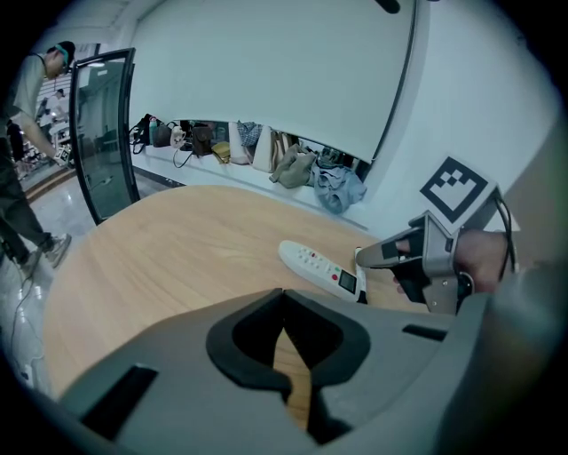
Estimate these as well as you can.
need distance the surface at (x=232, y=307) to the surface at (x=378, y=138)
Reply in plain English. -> The 3D distance between the surface at (x=232, y=307) and the surface at (x=378, y=138) comes to 1.01 m.
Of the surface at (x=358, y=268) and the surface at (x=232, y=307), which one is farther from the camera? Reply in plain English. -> When the surface at (x=232, y=307) and the surface at (x=358, y=268) are compared by camera distance, the farther is the surface at (x=358, y=268).
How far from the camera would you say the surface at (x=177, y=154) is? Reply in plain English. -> In camera coordinates, the surface at (x=177, y=154) has a depth of 0.81 m.
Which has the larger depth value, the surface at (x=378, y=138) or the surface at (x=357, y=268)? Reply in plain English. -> Between the surface at (x=378, y=138) and the surface at (x=357, y=268), the greater distance from the camera belongs to the surface at (x=378, y=138).
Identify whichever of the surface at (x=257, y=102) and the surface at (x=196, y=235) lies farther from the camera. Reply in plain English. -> As for the surface at (x=257, y=102) and the surface at (x=196, y=235), the farther away is the surface at (x=257, y=102).
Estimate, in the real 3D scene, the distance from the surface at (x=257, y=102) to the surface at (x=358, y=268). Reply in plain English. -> The direct distance between the surface at (x=257, y=102) and the surface at (x=358, y=268) works out to 1.05 m.
